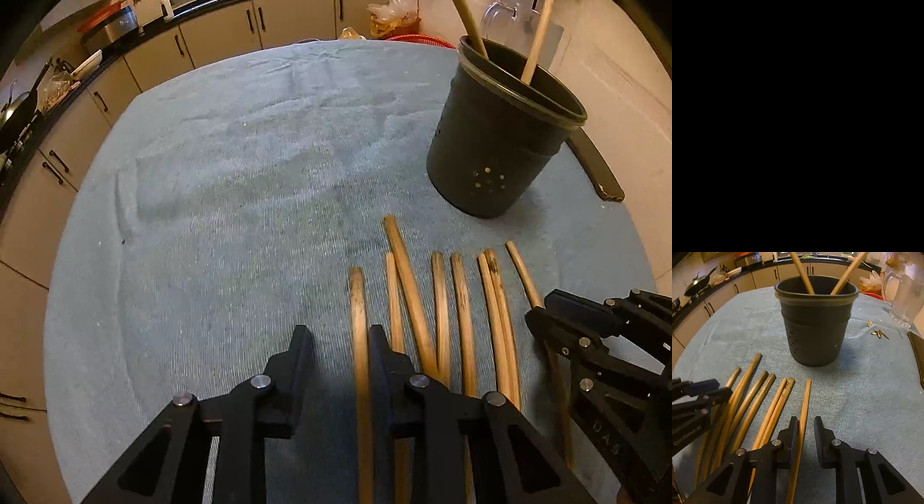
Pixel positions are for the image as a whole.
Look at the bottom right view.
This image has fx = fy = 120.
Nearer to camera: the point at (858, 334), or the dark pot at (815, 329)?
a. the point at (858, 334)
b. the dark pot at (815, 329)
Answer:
b
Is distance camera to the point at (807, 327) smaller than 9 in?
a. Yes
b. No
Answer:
a
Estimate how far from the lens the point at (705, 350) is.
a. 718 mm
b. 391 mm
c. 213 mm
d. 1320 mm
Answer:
c
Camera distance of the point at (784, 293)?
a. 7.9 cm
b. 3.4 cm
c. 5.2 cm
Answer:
a
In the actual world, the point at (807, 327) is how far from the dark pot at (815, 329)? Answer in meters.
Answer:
0.008 m.
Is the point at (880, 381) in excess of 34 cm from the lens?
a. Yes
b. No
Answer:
b
